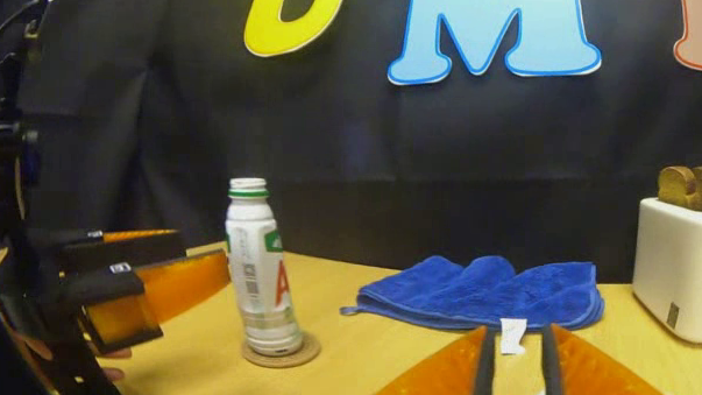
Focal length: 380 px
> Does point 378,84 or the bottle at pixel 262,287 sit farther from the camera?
Point 378,84.
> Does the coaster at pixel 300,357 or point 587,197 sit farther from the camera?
Point 587,197.
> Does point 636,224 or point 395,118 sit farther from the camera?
Point 395,118.
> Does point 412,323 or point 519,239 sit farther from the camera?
Point 519,239.
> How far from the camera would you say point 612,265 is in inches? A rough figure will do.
About 19 inches.
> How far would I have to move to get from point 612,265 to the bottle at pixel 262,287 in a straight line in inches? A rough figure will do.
About 20 inches.
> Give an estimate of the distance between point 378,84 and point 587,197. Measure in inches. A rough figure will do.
About 16 inches.
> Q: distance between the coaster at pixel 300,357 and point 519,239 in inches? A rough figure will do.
About 16 inches.
